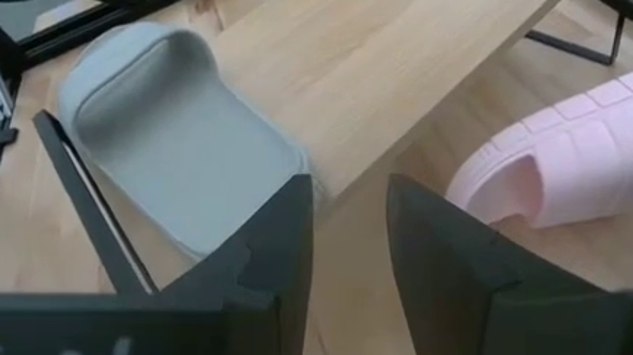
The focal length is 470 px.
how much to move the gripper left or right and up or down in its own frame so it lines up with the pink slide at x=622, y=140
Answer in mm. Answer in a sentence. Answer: In the gripper frame, pointing the fingers straight at the pink slide at x=622, y=140 calls for a shift of 170 millimeters right and 58 millimeters down.
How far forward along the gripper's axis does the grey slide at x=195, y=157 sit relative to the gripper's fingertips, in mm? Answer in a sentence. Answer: For the fingertips to be even with the grey slide at x=195, y=157, the arm must advance 129 millimeters.
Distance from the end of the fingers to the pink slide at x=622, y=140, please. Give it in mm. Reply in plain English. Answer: Straight-line range from the fingertips to the pink slide at x=622, y=140: 236 millimeters.
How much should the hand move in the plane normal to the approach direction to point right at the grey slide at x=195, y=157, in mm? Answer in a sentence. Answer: To line the gripper up with the grey slide at x=195, y=157 in its own frame, it should move 72 millimeters left and 57 millimeters down.
